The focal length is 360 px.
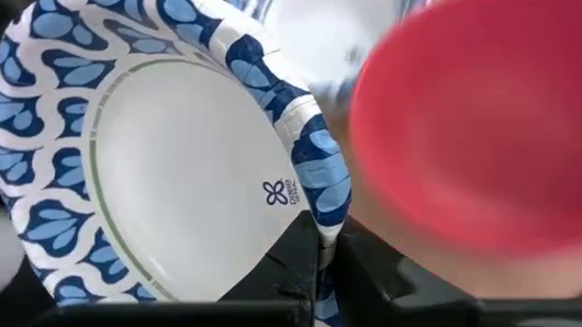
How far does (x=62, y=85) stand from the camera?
5.57 inches

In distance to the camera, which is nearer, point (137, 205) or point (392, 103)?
point (137, 205)

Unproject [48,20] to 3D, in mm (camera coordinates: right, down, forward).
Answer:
(-79, -47, 118)

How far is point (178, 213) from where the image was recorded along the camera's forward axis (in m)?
0.155

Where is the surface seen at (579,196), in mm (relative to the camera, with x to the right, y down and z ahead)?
(155, 18, 186)

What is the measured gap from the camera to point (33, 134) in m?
0.149

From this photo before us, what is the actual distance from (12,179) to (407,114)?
0.208 meters

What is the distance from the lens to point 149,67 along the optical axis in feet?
0.438

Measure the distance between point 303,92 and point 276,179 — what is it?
0.152ft

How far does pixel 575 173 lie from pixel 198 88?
207mm

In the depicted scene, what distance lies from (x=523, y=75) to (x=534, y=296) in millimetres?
153

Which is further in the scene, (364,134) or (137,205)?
(364,134)

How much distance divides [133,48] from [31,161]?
0.232 feet

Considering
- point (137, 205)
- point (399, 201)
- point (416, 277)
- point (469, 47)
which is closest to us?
point (416, 277)

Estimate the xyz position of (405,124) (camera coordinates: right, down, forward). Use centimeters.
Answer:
(7.3, -2.5, 22.6)

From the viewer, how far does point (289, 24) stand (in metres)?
0.365

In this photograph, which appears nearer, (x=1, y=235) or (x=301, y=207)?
(x=301, y=207)

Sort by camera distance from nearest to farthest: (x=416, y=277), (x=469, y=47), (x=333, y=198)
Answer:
1. (x=416, y=277)
2. (x=333, y=198)
3. (x=469, y=47)

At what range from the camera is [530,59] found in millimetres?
208

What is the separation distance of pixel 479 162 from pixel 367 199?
97 millimetres

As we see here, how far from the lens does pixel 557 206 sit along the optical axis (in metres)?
0.193

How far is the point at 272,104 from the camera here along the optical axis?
0.089m

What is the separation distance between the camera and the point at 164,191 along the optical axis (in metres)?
0.156
